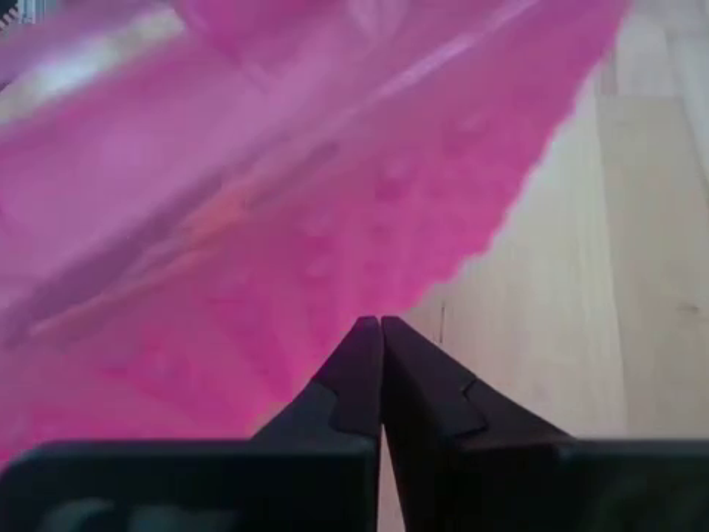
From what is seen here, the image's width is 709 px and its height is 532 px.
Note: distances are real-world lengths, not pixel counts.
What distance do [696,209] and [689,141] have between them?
53 millimetres

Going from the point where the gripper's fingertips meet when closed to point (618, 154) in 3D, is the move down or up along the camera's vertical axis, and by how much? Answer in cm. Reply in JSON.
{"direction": "up", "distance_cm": 8.0}

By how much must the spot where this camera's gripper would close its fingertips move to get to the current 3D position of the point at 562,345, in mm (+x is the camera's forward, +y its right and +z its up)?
(96, 81, -16)

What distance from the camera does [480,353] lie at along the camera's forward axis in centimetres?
20.7

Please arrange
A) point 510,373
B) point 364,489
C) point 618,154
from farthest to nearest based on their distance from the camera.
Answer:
point 618,154
point 510,373
point 364,489

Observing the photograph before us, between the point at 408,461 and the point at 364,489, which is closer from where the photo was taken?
the point at 364,489

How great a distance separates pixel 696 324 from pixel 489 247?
9.1cm

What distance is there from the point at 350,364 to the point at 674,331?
182 mm

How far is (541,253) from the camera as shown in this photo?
0.23m

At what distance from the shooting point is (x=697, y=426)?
7.11 inches

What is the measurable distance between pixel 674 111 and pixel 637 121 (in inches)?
0.91

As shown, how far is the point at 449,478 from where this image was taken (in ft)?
0.21

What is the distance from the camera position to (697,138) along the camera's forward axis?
268 millimetres

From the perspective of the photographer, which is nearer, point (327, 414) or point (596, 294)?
point (327, 414)

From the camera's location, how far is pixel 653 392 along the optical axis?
0.19m

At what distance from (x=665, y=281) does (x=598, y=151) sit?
3.50 inches

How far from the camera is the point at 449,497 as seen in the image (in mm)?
63

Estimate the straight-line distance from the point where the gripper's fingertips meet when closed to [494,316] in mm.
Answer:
121

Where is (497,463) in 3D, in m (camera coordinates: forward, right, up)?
(0.051, 0.015, -0.021)

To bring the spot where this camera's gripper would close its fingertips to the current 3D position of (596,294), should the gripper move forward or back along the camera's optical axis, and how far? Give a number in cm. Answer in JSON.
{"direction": "forward", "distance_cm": 10.8}

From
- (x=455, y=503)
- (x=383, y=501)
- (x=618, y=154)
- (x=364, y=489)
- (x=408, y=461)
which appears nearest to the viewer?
(x=364, y=489)

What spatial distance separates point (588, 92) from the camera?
30.2 centimetres

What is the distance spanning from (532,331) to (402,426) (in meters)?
0.14

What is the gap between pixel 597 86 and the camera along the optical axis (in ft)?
1.00

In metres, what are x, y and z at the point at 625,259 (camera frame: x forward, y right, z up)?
(0.226, 0.126, 0.003)

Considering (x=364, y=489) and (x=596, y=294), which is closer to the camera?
(x=364, y=489)

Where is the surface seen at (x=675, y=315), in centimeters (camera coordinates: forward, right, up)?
(20.7, 13.6, -2.1)
